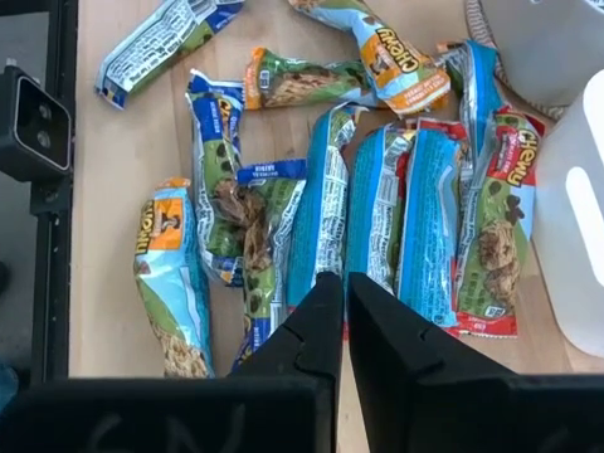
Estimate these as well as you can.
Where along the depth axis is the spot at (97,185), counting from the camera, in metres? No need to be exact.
~0.26 metres
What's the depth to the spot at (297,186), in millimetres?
~219 millimetres
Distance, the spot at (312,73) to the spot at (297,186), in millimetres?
~84 millimetres
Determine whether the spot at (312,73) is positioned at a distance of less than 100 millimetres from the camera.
nope
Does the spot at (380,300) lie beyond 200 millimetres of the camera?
nope
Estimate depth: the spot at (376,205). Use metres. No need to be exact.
~0.23 metres
